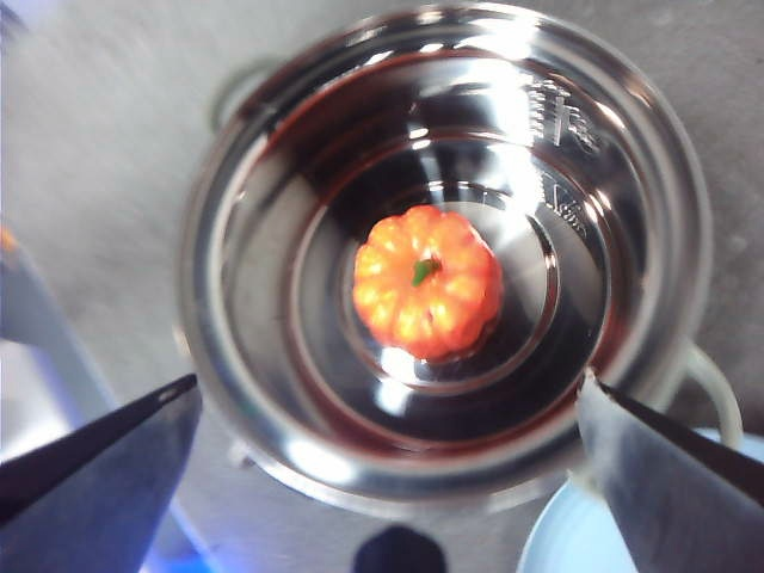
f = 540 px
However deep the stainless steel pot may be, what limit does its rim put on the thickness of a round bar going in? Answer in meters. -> approximately 0.212 m
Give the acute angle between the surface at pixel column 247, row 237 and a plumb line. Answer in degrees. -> approximately 7 deg
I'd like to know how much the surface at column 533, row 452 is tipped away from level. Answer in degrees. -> approximately 28 deg
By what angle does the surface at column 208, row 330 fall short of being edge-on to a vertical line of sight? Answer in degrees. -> approximately 44 deg
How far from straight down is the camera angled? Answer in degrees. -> approximately 22 deg
